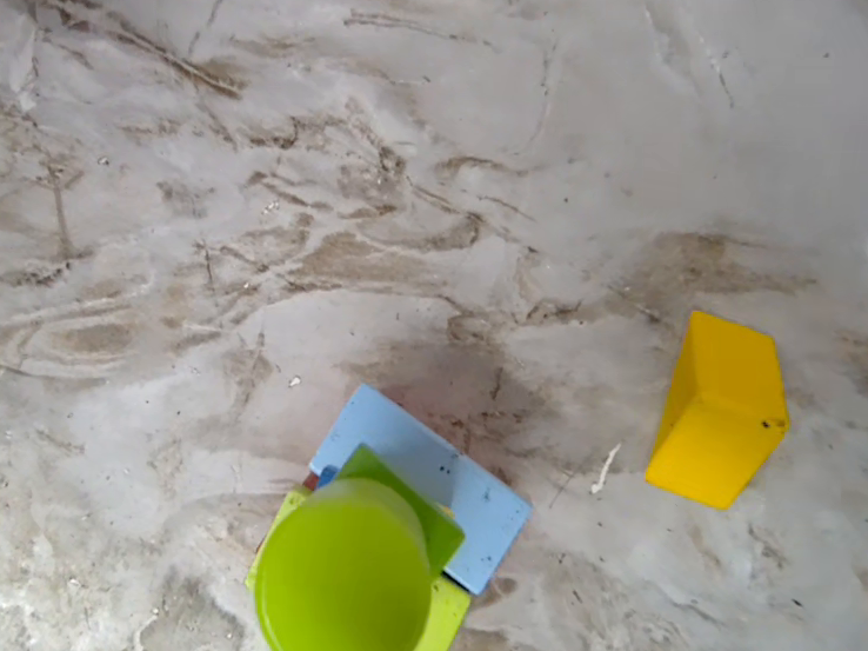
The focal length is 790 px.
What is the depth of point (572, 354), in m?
0.275
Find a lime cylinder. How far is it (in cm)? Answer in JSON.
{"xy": [344, 583], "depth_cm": 12.9}
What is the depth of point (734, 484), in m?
0.259
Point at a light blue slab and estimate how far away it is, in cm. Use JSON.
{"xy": [454, 478], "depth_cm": 22.8}
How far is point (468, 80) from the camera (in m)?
0.287
